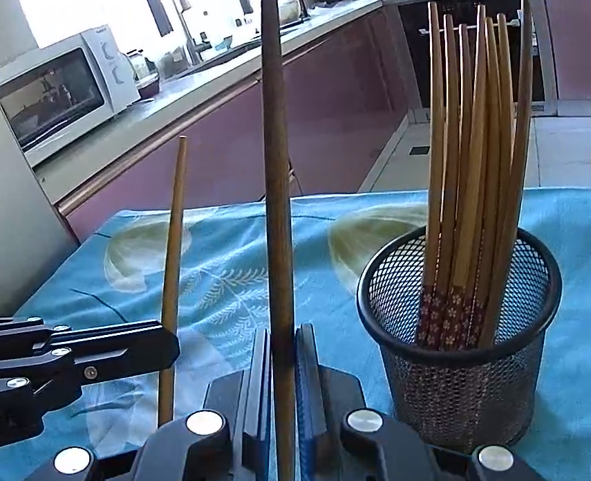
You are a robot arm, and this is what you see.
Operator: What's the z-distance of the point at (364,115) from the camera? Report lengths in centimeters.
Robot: About 191.0 centimeters
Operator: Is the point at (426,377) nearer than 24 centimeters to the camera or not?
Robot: Yes
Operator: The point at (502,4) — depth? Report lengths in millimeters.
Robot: About 1787 millimeters
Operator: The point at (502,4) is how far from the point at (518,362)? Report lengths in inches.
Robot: About 91.1 inches
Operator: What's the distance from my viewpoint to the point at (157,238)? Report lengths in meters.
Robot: About 0.501 meters
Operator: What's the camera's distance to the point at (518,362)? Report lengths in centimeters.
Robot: About 14.5 centimeters
